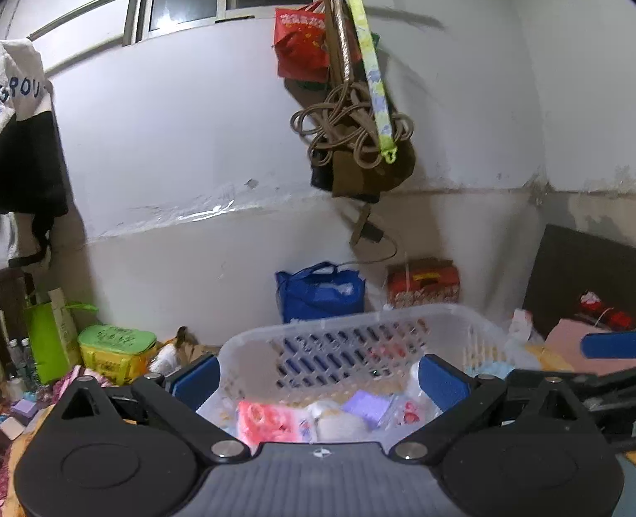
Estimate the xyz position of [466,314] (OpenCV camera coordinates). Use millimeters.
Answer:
(171, 61, 321)

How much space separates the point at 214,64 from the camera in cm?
79.3

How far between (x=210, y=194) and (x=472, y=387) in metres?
0.91

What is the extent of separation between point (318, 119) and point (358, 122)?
10.8cm

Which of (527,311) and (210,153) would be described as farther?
(527,311)

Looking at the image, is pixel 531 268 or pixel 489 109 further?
pixel 531 268

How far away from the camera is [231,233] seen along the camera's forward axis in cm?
91.4

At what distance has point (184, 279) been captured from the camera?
36.22 inches

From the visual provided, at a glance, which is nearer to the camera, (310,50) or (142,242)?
(310,50)

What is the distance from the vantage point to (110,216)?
839 mm

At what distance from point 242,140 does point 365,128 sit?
0.39 m

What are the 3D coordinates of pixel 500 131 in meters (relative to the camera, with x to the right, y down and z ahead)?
(0.682, -0.495, 0.950)

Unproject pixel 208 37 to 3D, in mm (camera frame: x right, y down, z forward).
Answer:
(-347, -726, 765)

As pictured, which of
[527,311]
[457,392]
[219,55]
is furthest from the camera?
[527,311]

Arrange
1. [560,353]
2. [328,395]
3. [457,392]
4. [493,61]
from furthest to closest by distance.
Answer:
1. [493,61]
2. [560,353]
3. [328,395]
4. [457,392]

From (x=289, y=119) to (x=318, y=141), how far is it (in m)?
0.23

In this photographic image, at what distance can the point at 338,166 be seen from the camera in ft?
2.33

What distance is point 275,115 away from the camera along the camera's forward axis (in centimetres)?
86.3

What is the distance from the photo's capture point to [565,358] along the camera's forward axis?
0.62m

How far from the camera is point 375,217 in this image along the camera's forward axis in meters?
0.96

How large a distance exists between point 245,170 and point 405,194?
0.51 metres

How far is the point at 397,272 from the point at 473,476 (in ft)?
3.27

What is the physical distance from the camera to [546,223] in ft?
3.39
